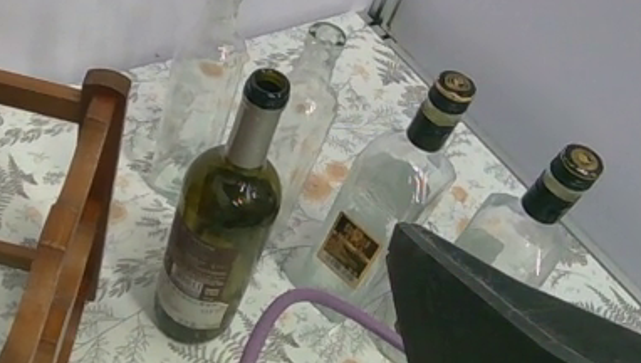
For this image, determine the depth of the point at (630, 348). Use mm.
92 mm
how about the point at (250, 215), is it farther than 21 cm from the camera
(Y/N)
Y
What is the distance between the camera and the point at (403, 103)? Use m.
0.932 m
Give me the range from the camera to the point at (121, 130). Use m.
0.462 m
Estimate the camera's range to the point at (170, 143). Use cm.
68.9 cm
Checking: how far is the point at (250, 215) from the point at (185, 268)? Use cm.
8.2 cm
